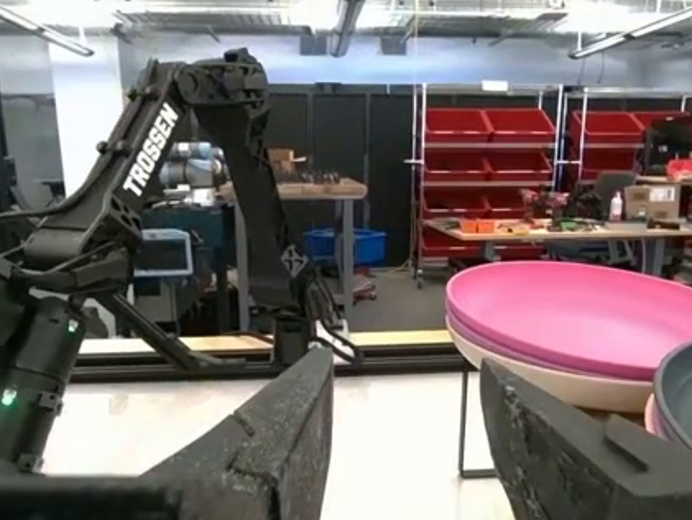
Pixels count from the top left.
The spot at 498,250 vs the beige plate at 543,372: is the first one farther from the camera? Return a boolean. True
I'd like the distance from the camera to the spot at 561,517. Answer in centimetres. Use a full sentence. The estimated depth of the spot at 561,517 from the camera is 7.0 cm.
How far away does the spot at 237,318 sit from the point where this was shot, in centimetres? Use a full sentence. The spot at 237,318 has a depth from the camera of 283.5 cm.
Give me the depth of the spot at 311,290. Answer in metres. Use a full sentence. The z-distance from the camera to the spot at 311,290 is 0.708 m.
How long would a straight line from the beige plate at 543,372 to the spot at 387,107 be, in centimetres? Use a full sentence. The segment joining the beige plate at 543,372 and the spot at 387,107 has a length of 372.1 cm.
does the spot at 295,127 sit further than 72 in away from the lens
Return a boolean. True
